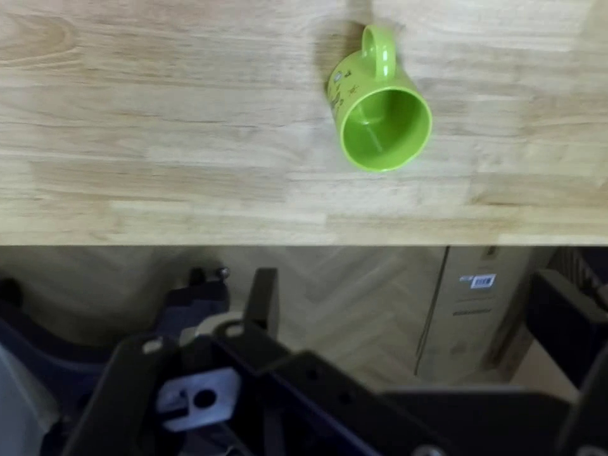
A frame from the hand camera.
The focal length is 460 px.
Do you know how wide the cup at (376, 120) is? Answer: Best guess: 75 mm.
What's the end-to-end length of the cup at (376, 120)? Answer: 121 mm or so.
How far back from the lens is the cup at (376, 120)? Answer: That's 506 mm.
